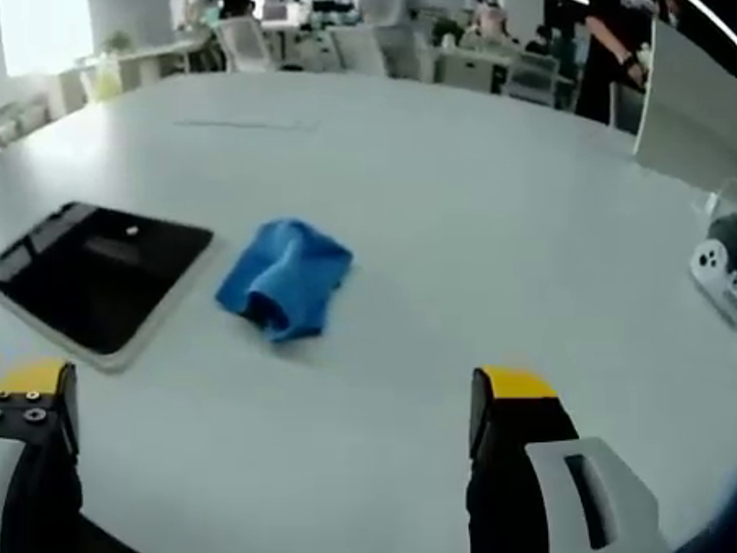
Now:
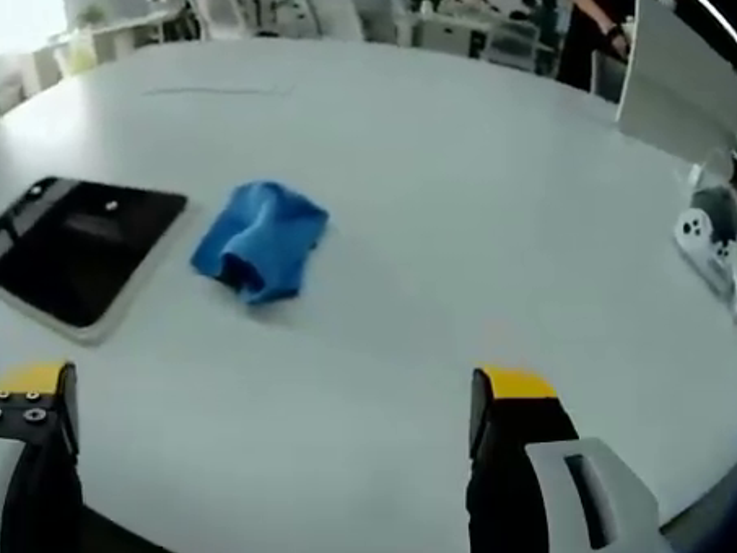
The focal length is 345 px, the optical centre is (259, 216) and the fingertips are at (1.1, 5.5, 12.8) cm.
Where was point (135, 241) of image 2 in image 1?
[157, 268]
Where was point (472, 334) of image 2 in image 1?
[485, 361]
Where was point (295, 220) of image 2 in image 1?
[320, 259]
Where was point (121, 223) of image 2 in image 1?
[140, 248]
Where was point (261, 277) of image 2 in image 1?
[286, 315]
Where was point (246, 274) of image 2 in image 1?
[271, 311]
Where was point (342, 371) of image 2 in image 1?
[361, 409]
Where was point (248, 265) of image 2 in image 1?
[273, 304]
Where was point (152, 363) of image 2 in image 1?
[173, 393]
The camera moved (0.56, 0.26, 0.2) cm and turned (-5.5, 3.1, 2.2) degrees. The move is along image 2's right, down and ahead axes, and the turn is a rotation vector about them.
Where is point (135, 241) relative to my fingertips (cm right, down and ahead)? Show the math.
Match in image 1: (157, 268)
Lens distortion: small
Corrected for the turn = (157, 268) rotated by (5.5, -3.1, -2.2) degrees = (139, 239)
Disparity in x = 139 - 135 = 4 px, too small to triangulate
Estimated depth: about 26.9 cm
Right of the camera: about -10.1 cm
Down from the camera: about 2.0 cm
Offset = (right, down, depth) - fingertips = (-10.1, 2.0, 26.9) - (1.1, 5.5, 12.8) = (-11.2, -3.5, 14.1) cm
Would the fingertips close on that exact spot? no
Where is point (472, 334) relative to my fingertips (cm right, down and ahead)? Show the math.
Match in image 1: (485, 361)
Lens distortion: too large to triangulate
Estimated depth: about 18.1 cm
Right of the camera: about 13.7 cm
Down from the camera: about 7.5 cm
Offset = (right, down, depth) - fingertips = (13.7, 7.5, 18.1) - (1.1, 5.5, 12.8) = (12.6, 2.0, 5.3) cm
Would the fingertips close on that exact spot? no
